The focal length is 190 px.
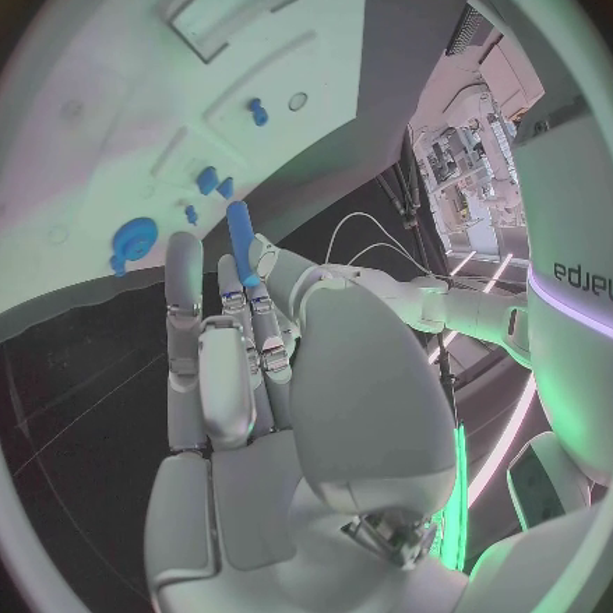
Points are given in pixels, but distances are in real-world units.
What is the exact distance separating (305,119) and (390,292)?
286mm

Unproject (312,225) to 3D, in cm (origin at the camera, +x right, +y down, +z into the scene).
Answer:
(2.1, -25.2, 70.8)

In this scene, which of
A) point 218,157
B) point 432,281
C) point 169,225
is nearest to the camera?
point 218,157

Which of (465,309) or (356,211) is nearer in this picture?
(465,309)

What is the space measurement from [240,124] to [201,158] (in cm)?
5.0

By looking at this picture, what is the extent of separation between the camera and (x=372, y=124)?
275 mm

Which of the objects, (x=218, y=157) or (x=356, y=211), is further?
(x=356, y=211)

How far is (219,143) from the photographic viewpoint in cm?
15.7

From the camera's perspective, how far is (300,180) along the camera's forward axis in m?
0.364

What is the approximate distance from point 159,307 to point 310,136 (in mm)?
810

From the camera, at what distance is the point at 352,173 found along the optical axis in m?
0.475

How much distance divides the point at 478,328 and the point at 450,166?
3467 mm

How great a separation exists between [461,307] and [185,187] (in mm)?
544

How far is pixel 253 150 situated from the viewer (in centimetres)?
19.9

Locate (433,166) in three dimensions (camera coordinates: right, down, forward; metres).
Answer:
(2.111, -1.903, 2.416)

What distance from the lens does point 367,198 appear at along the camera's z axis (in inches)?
26.62

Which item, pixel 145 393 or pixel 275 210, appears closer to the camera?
pixel 275 210

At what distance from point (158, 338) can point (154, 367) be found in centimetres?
10.3

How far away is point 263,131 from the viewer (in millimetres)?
178

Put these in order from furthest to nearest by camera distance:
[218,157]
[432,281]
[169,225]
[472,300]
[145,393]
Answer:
1. [145,393]
2. [432,281]
3. [472,300]
4. [169,225]
5. [218,157]

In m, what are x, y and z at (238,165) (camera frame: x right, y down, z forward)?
(-0.087, -0.145, 0.208)

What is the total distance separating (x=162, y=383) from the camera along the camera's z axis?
62.6cm

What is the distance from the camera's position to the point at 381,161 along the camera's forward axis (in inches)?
19.00
